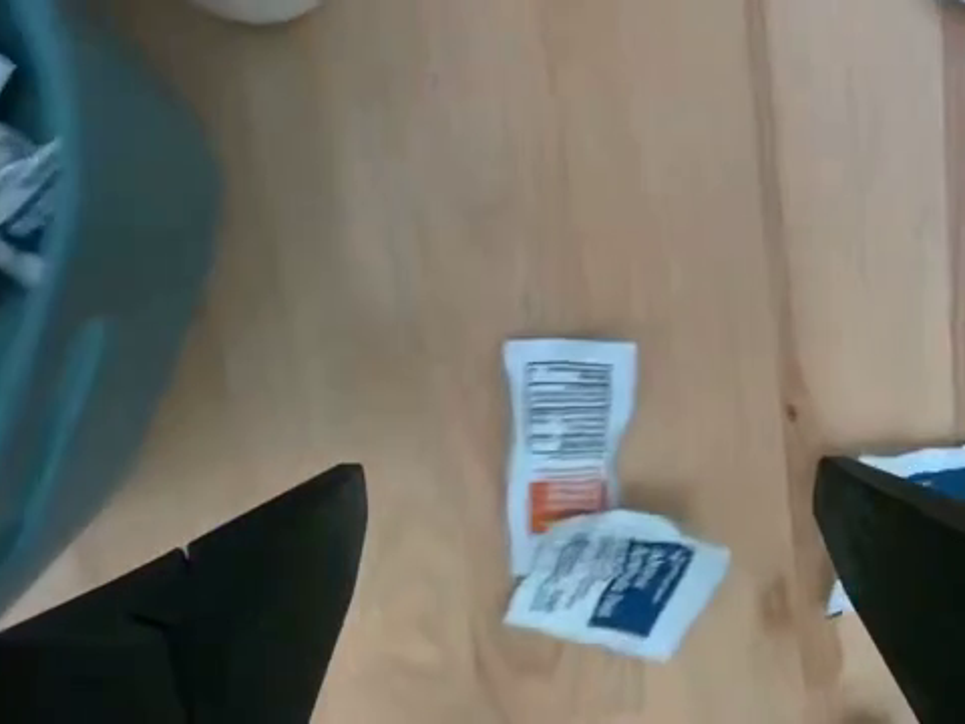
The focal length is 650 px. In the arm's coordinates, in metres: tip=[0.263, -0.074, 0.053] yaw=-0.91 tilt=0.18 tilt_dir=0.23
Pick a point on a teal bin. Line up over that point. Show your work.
Teal bin: at (19, 401)
Spot straight below the gripper: (549, 400)
Offset right in the picture ~ -0.079 m
Offset up in the picture ~ 0.019 m
Picture right, in the arm's axes = (cos(yaw), sin(yaw)) = (cos(-0.91), sin(-0.91)) = (0.614, -0.790)
Picture up, in the arm's axes = (-sin(yaw), cos(yaw)) = (0.790, 0.614)
Move = offset right * picture right + offset up * picture up = -0.079 * (0.614, -0.790) + 0.019 * (0.790, 0.614) = (-0.033, 0.074) m
Goal = tip + move = (0.263, -0.074) + (-0.033, 0.074) = (0.230, 0.000) m
Distance to move = sqrt((-0.033)**2 + 0.074**2) = 0.081 m
Lined up to begin with (within 0.02 m)? 0.081 >= 0.02, so no
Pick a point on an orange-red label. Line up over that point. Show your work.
Orange-red label: at (563, 499)
Spot straight below the gripper: (549, 400)
Offset right in the picture ~ 0.004 m
Offset up in the picture ~ -0.028 m
Picture right, in the arm's axes = (cos(yaw), sin(yaw)) = (cos(-0.91), sin(-0.91)) = (0.614, -0.790)
Picture up, in the arm's axes = (-sin(yaw), cos(yaw)) = (0.790, 0.614)
Move = offset right * picture right + offset up * picture up = 0.004 * (0.614, -0.790) + (-0.028) * (0.790, 0.614) = (-0.020, -0.020) m
Goal = tip + move = (0.263, -0.074) + (-0.020, -0.020) = (0.243, -0.094) m
Distance to move = sqrt((-0.020)**2 + (-0.020)**2) = 0.028 m
Lined up to begin with (within 0.02 m)? 0.028 >= 0.02, so no
